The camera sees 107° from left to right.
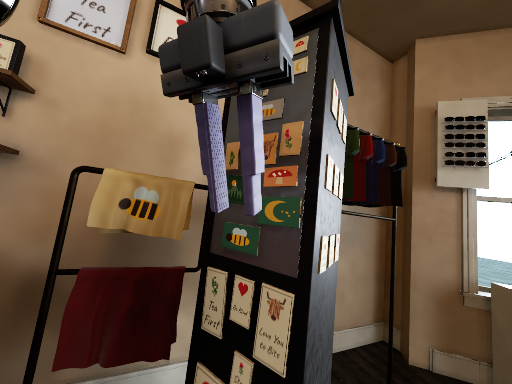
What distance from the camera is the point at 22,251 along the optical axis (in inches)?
35.82

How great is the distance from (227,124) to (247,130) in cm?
45.5

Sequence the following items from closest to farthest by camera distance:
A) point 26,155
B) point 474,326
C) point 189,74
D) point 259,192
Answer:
1. point 189,74
2. point 259,192
3. point 26,155
4. point 474,326

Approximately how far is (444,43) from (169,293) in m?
3.137

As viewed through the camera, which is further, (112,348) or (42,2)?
(42,2)

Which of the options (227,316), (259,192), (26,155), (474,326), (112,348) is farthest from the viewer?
(474,326)

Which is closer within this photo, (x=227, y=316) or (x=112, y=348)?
(x=227, y=316)

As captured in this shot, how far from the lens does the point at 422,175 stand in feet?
5.813

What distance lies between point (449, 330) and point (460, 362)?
0.225 m

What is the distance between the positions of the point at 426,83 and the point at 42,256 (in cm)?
323.4

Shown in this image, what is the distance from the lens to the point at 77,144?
1.017 meters

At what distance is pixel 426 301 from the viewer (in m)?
1.635

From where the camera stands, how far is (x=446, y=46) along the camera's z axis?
1.868 metres

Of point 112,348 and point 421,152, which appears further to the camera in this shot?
point 421,152

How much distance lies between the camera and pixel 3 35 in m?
0.868

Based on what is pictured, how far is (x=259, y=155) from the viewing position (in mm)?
192

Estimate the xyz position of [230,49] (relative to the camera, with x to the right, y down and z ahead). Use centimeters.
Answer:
(-2.1, -12.0, 15.8)

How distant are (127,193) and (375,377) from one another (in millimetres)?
2106

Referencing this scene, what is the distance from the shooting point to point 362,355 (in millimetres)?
1653

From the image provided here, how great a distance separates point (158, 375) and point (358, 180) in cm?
163.8

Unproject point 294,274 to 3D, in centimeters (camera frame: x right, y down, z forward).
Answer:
(8.4, 18.1, 41.1)

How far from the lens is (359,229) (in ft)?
6.167

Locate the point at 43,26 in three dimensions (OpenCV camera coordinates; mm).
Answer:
(-1116, -869, 987)
